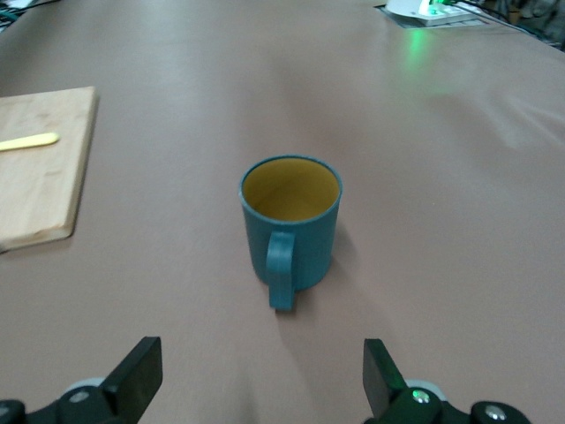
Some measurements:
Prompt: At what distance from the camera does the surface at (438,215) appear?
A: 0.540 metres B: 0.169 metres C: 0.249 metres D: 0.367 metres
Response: D

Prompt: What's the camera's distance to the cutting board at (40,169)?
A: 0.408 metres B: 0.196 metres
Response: A

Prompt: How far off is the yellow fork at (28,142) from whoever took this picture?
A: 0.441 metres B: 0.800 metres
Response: A

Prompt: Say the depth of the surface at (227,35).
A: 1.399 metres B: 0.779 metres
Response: B

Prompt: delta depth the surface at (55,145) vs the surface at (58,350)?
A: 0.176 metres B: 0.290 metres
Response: A

